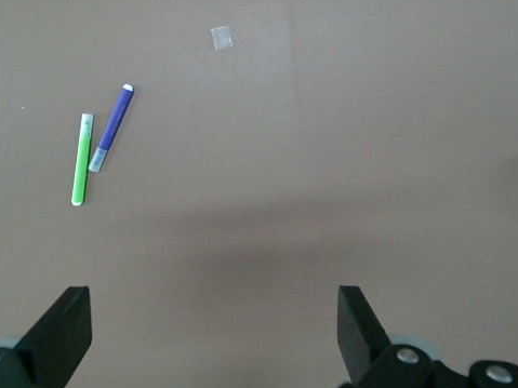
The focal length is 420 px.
the move, not forward, that aims the claw at the purple pen seen at (113, 128)? -> Left by 16.6 centimetres, up by 3.9 centimetres
Would a 90 centimetres advance of the TCP along its approach vector fall short of the purple pen seen at (113, 128)? True or false? -> False
